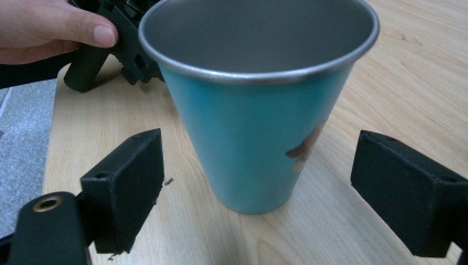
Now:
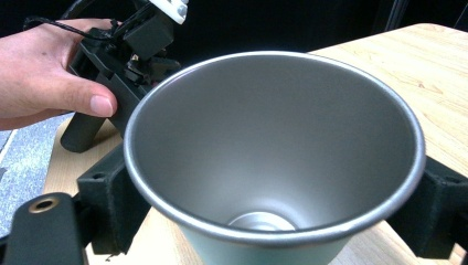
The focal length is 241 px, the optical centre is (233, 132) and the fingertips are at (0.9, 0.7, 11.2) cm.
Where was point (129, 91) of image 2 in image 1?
[129, 22]
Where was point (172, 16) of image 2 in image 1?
out of view
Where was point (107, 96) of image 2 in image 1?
[109, 26]
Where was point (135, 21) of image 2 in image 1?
out of view
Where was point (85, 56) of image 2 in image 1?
out of view
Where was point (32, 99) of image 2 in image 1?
[39, 28]
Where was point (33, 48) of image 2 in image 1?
out of view
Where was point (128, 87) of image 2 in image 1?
[128, 19]
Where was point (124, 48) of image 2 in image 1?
out of view
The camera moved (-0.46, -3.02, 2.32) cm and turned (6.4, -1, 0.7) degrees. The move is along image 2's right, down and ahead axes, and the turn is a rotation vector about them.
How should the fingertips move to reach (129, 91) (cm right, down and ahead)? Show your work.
In image 1: (129, 22)
Lens distortion: small
With the camera's turn undone = (129, 22) rotated by (-6.4, 1, -0.7) degrees = (137, 55)
Parallax in y = 55 − 91 = -36 px
Pixels from centre = 55 − 132 = -77 px
Depth = (focal length × move down − pixels from centre × move ahead) ÷ parallax = (241 × (-3.02) − (-77) × 2.32) ÷ (-36) = (-727.82 − (-178.64)) ÷ (-36) = -549.18 ÷ (-36) = 15.3 cm
Right of the camera = (x − centre x) × depth ÷ focal length = (129 − 233) × 15.3 ÷ 241 = -6.6 cm
Down from the camera = (y − centre y) × depth ÷ focal length = (91 − 132) × 15.3 ÷ 241 = -2.6 cm
From the fingertips = (right, down, depth) − fingertips = (-6.6, -2.6, 15.3) − (0.9, 0.7, 11.2) = (-7.5, -3.3, 4.1) cm
If I closed now, would that point be between the fingertips? no
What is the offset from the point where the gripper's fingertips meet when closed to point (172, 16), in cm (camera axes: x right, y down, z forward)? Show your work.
In image 1: out of view, so can't triangulate
Estimated depth ≈ 15.5 cm
Right of the camera = (x − centre x) × depth ÷ focal length = (172 − 233) × 15.5 ÷ 241 = -3.9 cm
Down from the camera = (y − centre y) × depth ÷ focal length = (16 − 132) × 15.5 ÷ 241 = -7.5 cm
From the fingertips = (right, down, depth) − fingertips = (-3.9, -7.5, 15.5) − (0.9, 0.7, 11.2) = (-4.8, -8.2, 4.3) cm
If I closed now, would that point be between the fingertips? no
